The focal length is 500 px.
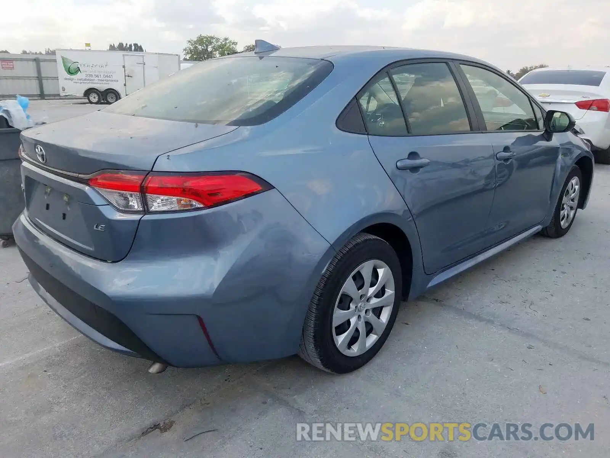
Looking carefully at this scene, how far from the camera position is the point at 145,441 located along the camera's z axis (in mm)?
2152

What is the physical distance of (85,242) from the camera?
2076mm

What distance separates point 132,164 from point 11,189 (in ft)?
10.6

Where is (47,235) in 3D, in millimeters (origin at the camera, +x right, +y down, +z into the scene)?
(-1209, 30, 2355)

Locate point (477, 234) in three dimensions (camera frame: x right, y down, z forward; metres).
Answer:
(1.13, 0.04, 3.29)

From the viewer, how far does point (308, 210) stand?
214cm

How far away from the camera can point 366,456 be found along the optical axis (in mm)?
2078

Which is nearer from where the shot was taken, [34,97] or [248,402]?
[248,402]

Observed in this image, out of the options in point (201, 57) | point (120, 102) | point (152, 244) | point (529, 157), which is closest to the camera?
point (152, 244)

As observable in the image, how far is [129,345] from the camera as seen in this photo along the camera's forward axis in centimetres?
206

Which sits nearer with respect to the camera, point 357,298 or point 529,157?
point 357,298

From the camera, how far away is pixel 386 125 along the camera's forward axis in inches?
104

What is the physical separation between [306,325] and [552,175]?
2.77 metres

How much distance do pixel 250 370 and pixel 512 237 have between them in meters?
2.30

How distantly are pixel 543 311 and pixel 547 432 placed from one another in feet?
4.17

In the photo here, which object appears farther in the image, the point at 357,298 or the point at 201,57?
the point at 201,57

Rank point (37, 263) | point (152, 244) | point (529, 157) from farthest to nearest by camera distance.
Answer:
point (529, 157), point (37, 263), point (152, 244)

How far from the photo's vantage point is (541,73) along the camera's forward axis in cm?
874

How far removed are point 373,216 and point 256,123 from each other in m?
0.71

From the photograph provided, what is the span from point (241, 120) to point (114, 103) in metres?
1.27

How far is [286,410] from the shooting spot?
235 cm

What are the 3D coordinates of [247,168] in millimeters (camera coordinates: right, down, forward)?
(-229, -238, 1987)

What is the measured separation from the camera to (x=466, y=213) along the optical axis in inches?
122
